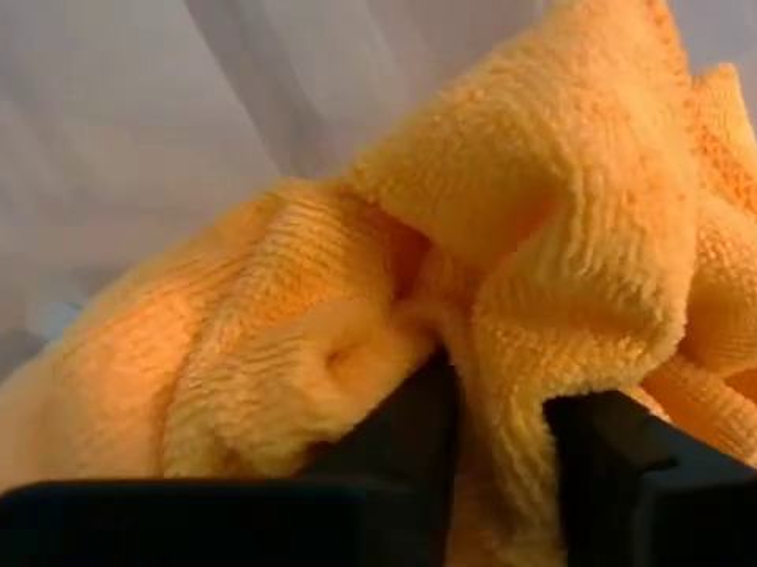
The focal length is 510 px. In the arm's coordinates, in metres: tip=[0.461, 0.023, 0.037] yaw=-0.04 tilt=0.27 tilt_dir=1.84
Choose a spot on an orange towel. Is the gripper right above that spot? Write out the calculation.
Orange towel: pixel (570, 270)
Spot straight below the gripper: (500, 369)
Error right in the picture: about 0.009 m
Error up in the picture: about 0.023 m
Picture right, in the arm's axes = (cos(yaw), sin(yaw)) = (cos(-0.04), sin(-0.04)) = (0.999, -0.040)
Picture up, in the arm's axes = (-sin(yaw), cos(yaw)) = (0.040, 0.999)
Move = error right * picture right + error up * picture up = 0.009 * (0.999, -0.040) + 0.023 * (0.040, 0.999) = (0.010, 0.023) m
Target = tip + move = (0.461, 0.023) + (0.010, 0.023) = (0.471, 0.046) m
Distance to move = sqrt(0.010^2 + 0.023^2) = 0.025 m
Lined up (within 0.02 m)? 0.025 >= 0.02, so no
